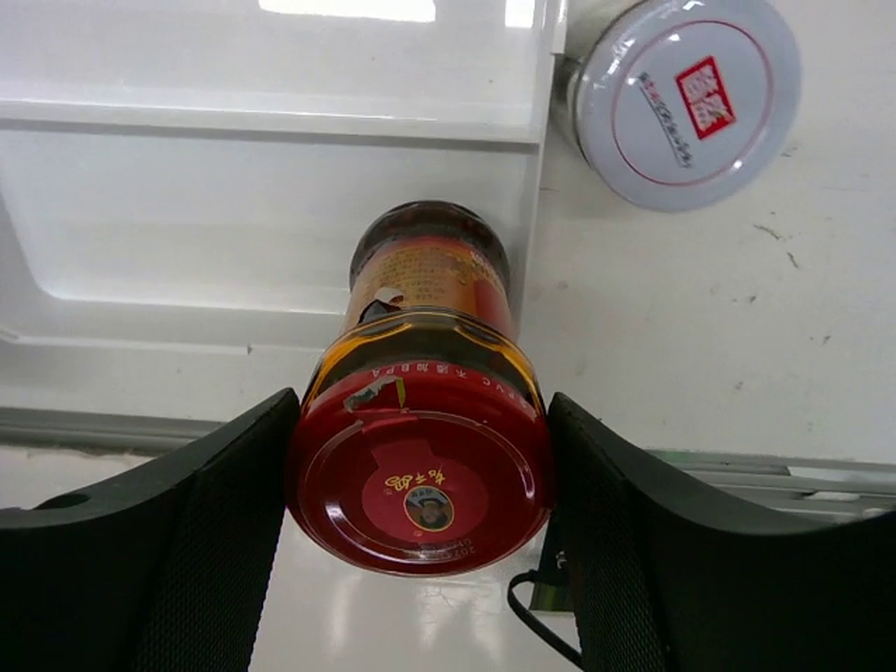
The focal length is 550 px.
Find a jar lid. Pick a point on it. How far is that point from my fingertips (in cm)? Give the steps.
Where the fingertips would meet: at (425, 405), depth: about 14.9 cm
Jar lid: at (689, 84), depth: about 15.4 cm
Forward = object depth - fingertip depth = 15.4 - 14.9 = 0.5 cm
Right of the fingertips: about 7.5 cm
Down from the fingertips: about -9.0 cm
Distance = sqrt(forward^2 + right^2 + down^2) = sqrt(0.5^2 + 7.5^2 + (-9.0)^2) = 11.7 cm
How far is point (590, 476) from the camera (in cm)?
10.8
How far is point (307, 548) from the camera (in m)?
0.39
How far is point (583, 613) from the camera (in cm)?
11.4
